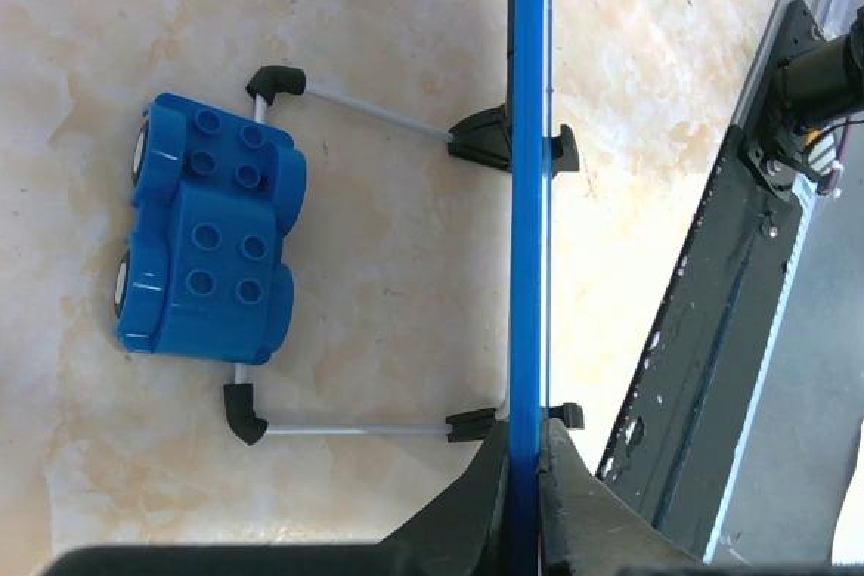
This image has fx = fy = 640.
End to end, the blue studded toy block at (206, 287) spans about 9.2 cm.
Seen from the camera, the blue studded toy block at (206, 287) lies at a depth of 21.7 cm.
